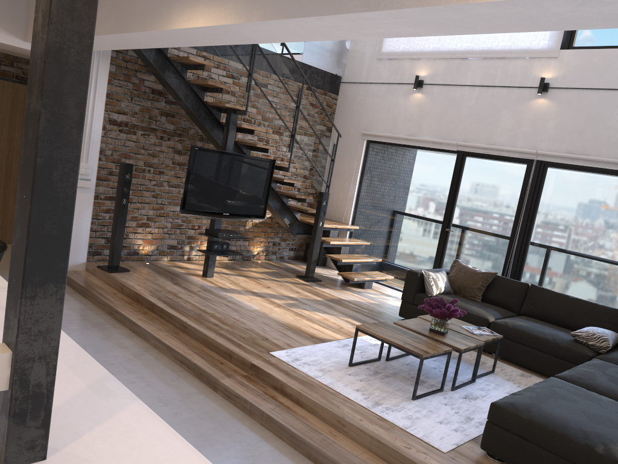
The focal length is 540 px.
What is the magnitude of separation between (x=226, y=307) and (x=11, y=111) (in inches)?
159

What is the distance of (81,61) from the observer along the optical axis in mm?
1204

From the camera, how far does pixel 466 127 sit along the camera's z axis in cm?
686

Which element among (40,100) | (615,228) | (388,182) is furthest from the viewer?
(388,182)

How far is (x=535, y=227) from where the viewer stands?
20.7ft

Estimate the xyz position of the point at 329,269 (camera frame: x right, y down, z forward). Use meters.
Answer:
(0.31, 0.45, 8.25)

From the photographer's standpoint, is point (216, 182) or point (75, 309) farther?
point (216, 182)

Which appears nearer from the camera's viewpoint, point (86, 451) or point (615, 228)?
point (86, 451)

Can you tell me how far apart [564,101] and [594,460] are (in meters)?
4.44

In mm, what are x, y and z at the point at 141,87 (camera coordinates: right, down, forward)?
(-1923, -1754, 6144)

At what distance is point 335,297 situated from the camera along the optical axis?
6567mm

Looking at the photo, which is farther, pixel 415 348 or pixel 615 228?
pixel 615 228

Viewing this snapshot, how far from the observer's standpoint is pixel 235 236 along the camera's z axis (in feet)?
20.3

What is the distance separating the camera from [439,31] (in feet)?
7.74

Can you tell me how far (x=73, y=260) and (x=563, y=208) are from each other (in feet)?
18.4

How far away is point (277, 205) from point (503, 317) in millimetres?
3315

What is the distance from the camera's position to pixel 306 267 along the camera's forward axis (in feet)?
23.9

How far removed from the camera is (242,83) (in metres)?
5.94

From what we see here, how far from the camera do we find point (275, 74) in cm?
623

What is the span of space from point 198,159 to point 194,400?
287 centimetres

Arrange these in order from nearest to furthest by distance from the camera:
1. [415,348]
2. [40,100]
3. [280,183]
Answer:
1. [40,100]
2. [415,348]
3. [280,183]

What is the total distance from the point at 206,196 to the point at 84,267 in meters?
1.65

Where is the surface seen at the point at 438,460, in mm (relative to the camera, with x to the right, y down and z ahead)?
(754, 1279, 3117)
